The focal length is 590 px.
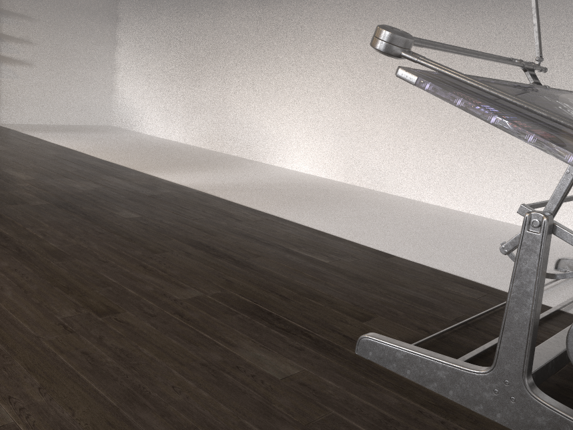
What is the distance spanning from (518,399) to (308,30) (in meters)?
4.41

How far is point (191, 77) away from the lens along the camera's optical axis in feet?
21.9

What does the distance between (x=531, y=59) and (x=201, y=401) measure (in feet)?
11.4

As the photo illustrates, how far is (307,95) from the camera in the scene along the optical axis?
5477 millimetres

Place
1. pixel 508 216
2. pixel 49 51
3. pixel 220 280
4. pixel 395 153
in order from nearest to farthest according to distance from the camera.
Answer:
pixel 220 280 < pixel 508 216 < pixel 395 153 < pixel 49 51

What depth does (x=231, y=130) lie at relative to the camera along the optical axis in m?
6.27

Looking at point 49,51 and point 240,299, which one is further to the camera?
point 49,51

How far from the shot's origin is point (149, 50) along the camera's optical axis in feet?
23.6

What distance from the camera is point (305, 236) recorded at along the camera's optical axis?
3.30 meters

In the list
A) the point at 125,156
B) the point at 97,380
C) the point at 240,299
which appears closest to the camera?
the point at 97,380

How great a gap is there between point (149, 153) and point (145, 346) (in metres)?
4.18

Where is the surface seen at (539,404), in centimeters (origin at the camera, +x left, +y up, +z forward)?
(-64, -48, 154)

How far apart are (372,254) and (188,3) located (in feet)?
15.2

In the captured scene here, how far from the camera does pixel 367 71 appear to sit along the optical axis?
498cm

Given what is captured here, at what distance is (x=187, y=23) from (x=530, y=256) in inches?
231

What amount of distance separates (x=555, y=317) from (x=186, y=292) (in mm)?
1506

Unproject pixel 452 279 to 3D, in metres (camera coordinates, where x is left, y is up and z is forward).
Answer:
(-0.78, -0.30, 2.82)

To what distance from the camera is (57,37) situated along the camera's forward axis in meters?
7.19

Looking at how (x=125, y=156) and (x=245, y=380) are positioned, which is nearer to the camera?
(x=245, y=380)

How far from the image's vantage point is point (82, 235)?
2898mm

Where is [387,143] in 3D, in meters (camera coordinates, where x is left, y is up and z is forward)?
(-0.84, 0.59, 4.92)

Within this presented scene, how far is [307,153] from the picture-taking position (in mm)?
5549

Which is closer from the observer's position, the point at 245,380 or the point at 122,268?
the point at 245,380
